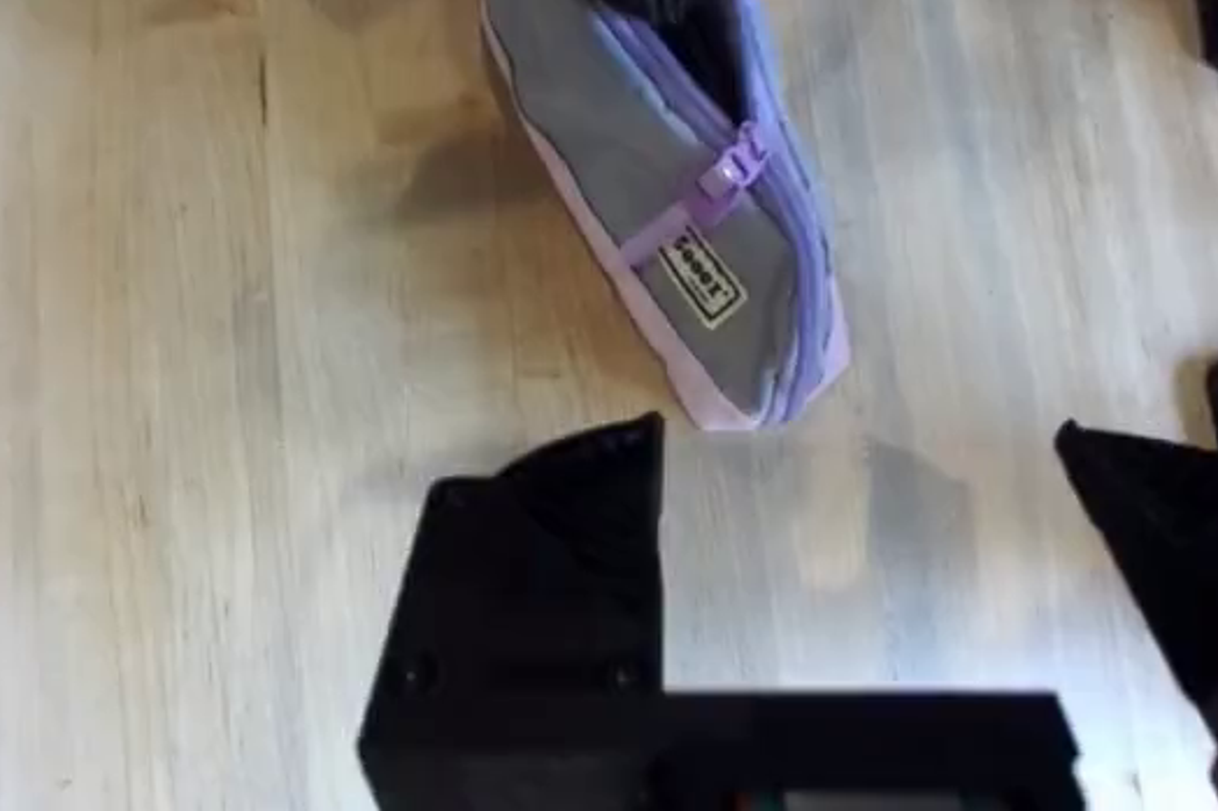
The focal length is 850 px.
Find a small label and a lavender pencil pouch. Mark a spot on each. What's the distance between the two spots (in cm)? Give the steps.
Small label: pixel (714, 291), depth ~ 29.7 cm
Lavender pencil pouch: pixel (642, 98), depth ~ 27.2 cm
Offset across the image ~ 6.4 cm
Depth offset = 29.7 - 27.2 = 2.5 cm
Distance = sqrt(offset across the image**2 + depth offset**2) = sqrt(6.4**2 + 2.5**2) = 6.9 cm
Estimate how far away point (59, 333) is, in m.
0.336
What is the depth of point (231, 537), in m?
0.330
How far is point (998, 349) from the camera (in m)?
0.359
